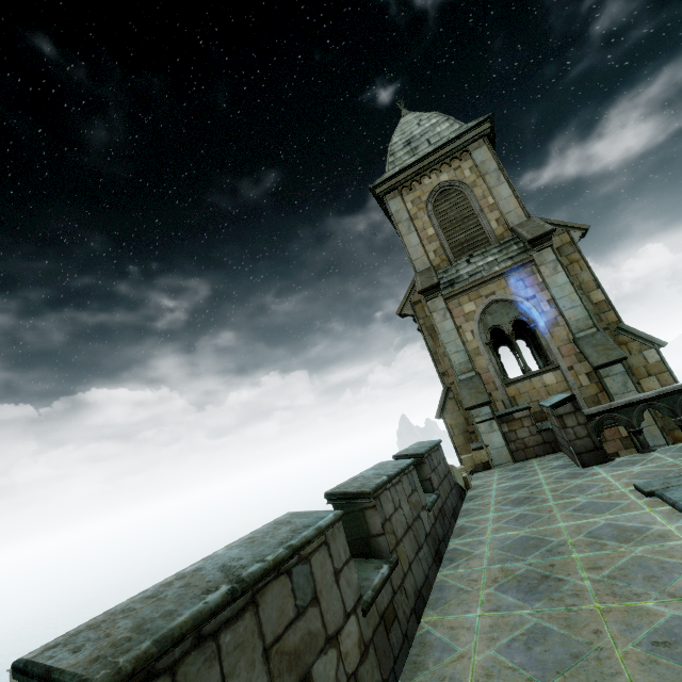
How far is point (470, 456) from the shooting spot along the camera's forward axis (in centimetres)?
1230

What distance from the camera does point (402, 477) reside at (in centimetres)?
558

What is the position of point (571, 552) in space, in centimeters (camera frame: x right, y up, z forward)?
(313, -287, 462)

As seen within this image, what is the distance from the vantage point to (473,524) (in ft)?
22.7

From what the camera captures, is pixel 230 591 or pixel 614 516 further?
pixel 614 516

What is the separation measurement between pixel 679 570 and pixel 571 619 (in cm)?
133

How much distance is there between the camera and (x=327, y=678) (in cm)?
253

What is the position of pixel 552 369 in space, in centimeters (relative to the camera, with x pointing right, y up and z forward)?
(735, -98, 1185)

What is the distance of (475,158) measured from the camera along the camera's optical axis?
48.7 feet

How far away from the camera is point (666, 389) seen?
26.1 ft

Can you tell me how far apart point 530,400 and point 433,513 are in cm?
771

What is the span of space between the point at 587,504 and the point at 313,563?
571 cm

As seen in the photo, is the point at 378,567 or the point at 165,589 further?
the point at 378,567

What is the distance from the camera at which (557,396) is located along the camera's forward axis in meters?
9.84

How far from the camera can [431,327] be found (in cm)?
1473

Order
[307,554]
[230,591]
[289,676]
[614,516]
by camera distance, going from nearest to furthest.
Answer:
[230,591] < [289,676] < [307,554] < [614,516]

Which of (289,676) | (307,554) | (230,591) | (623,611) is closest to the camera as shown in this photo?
(230,591)

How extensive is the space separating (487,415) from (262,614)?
1140cm

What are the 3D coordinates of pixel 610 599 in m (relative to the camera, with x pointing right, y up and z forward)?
(2.74, -2.63, 3.47)

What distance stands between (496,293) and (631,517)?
30.4 ft

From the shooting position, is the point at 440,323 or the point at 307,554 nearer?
the point at 307,554

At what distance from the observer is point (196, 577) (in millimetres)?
2340

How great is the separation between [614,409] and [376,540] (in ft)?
24.8
